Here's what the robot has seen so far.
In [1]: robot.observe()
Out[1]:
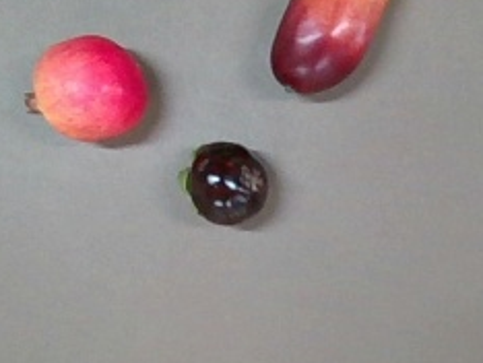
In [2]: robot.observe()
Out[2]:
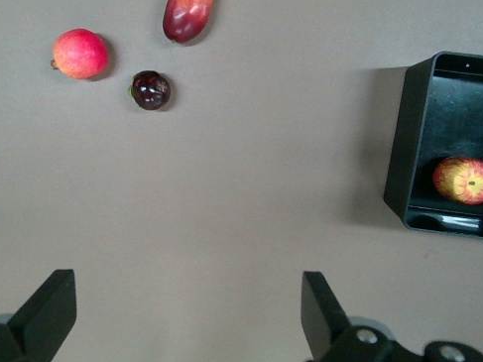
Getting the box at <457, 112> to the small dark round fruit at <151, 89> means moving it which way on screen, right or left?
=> left
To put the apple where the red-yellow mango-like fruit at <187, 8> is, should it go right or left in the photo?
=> left
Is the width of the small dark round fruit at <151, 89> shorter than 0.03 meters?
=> no
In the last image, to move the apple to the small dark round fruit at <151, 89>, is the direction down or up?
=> up
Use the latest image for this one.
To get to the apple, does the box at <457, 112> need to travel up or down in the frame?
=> down
